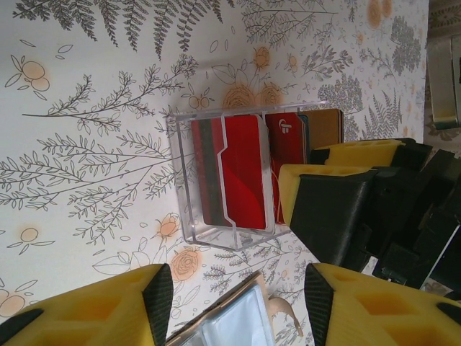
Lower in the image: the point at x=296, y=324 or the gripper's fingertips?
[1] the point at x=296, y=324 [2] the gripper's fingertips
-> 1
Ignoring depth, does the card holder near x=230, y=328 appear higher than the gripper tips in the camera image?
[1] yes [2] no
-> 2
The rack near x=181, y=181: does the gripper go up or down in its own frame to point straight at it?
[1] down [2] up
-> 1
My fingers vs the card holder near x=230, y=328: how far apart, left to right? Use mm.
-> Left 4 millimeters
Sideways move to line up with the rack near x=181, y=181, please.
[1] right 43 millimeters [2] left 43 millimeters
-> 2
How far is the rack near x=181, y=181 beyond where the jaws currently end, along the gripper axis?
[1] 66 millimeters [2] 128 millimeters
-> 2
